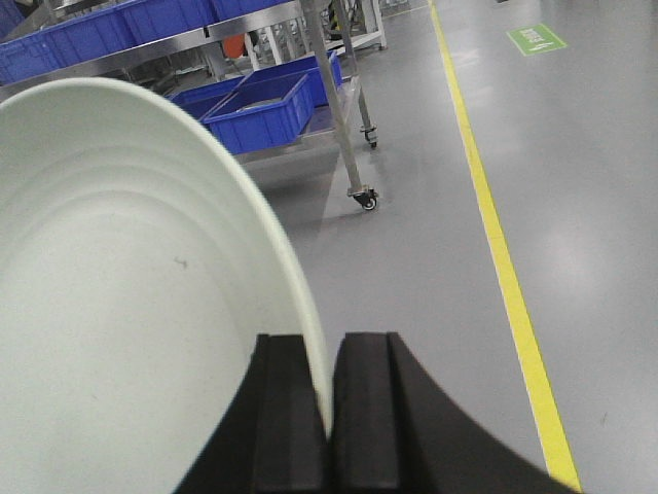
**what is distance between pixel [89, 380] and pixel [593, 287]
Answer in centimeters. Number only.**
154.3

**i need the depth for pixel [89, 380]
Answer in centimeters. Number only.**
18.4

**How much distance separates the camera from pixel [588, 374], in centimeters? Number only.**
123.8

**Estimate the true distance between pixel [23, 358] and pixel [214, 236]. Answer in centimeters. Number only.**
9.1

**Pixel [593, 287] or pixel [433, 102]: which one is farther away from the camera?**
pixel [433, 102]

**Which is closer: pixel [434, 412], pixel [214, 236]?**
pixel [434, 412]

**Is pixel [23, 358] less than 10 cm from the camera?**
No

